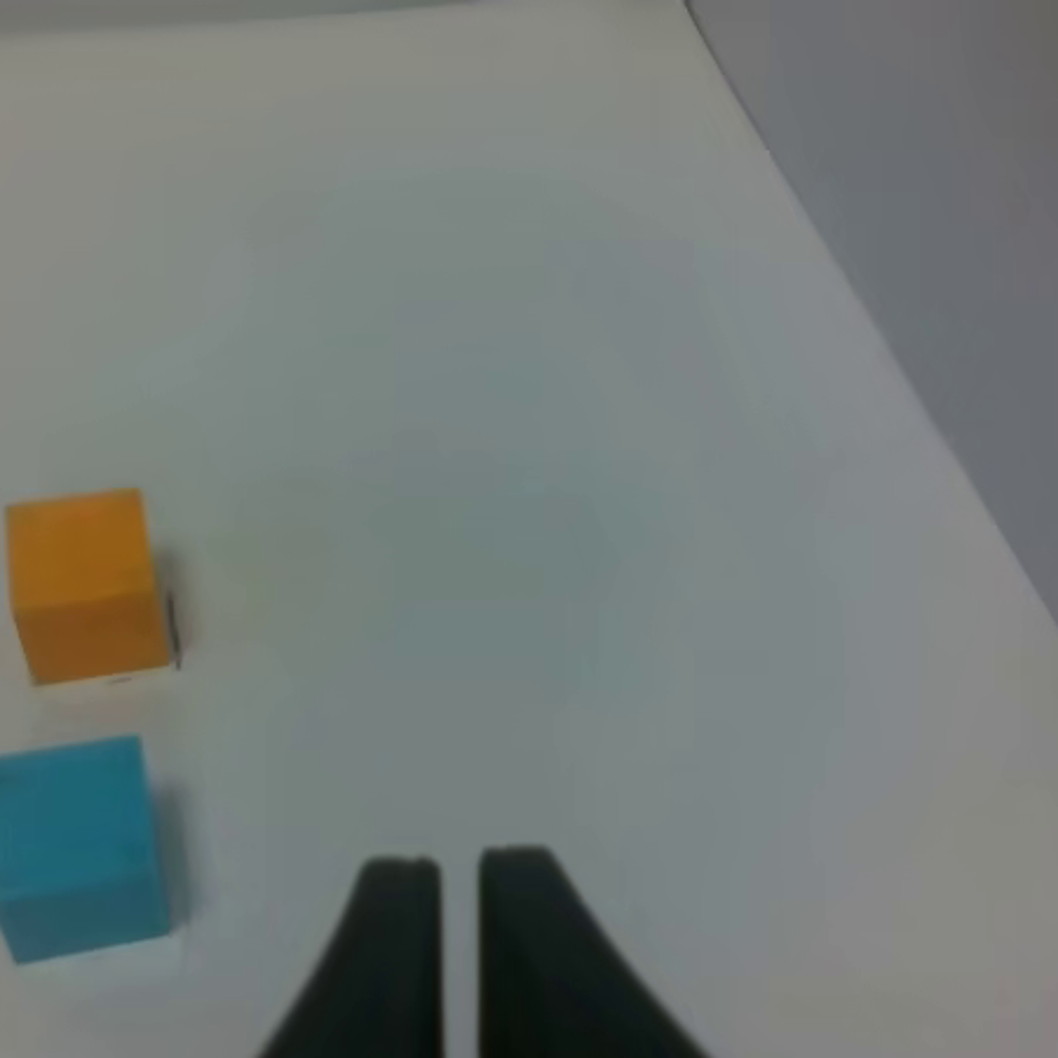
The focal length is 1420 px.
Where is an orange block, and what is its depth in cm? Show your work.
Location: (83, 597)
Opposite edges: (70, 498), (98, 674)
Apparent size = sqrt((98 - 70)**2 + (674 - 498)**2) = 178 px
Real size ~ 5.4 cm
Depth = focal length * real size / apparent size = 1420 * 5.4 / 178 = 43.1 cm
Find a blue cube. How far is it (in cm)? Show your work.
Location: (73, 857)
Opposite edges: (53, 749), (86, 948)
Apparent size = sqrt((86 - 53)**2 + (948 - 749)**2) = 202 px
Real size ~ 5.3 cm
Depth = focal length * real size / apparent size = 1420 * 5.3 / 202 = 37.3 cm
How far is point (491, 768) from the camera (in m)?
0.425
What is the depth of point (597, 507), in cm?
49.4
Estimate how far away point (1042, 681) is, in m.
0.453
